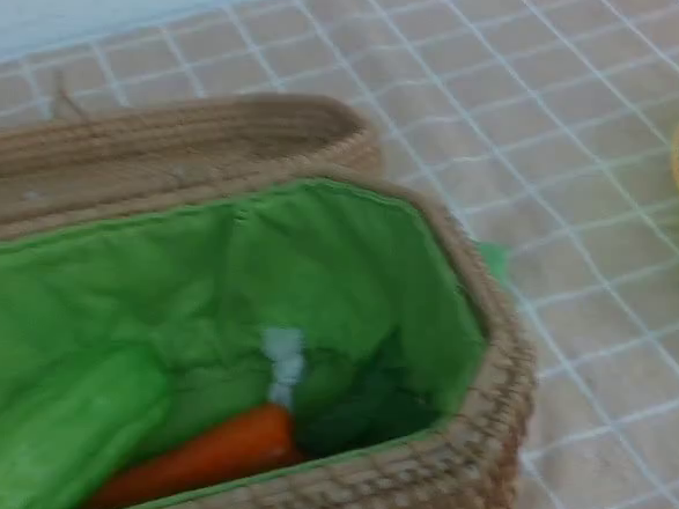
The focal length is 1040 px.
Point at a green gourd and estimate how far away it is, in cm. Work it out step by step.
Pixel: (39, 458)
Endpoints: (4, 410), (86, 498)
Size in pixels = sqrt((86 - 4)**2 + (498 - 410)**2) = 120 px
Physical size ~ 4.9 cm
Distance = focal length * physical size / size in pixels = 1040 * 4.9 / 120 = 42.5 cm
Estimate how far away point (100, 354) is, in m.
0.45
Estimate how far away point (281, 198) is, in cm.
43.4
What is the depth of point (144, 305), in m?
0.46
